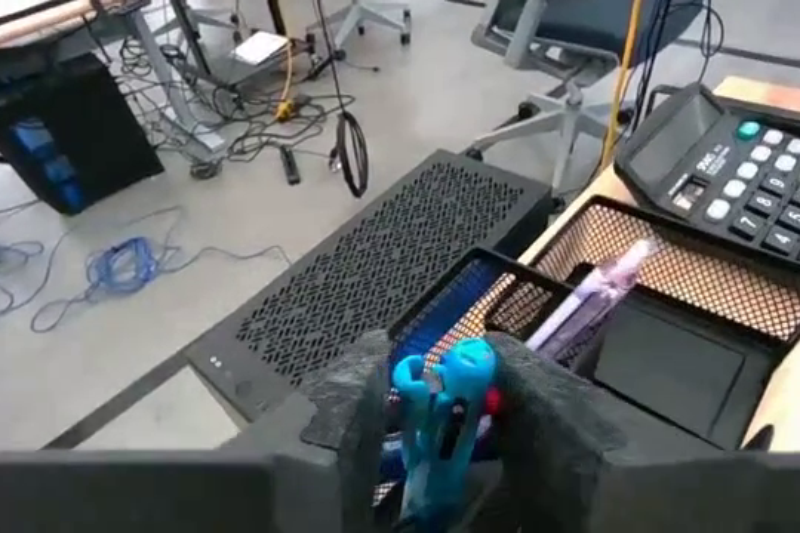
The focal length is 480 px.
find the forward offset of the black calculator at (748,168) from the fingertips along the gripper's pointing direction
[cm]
19.3
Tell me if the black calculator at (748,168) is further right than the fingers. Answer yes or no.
Yes
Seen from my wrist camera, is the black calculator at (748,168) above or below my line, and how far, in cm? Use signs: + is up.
1.7
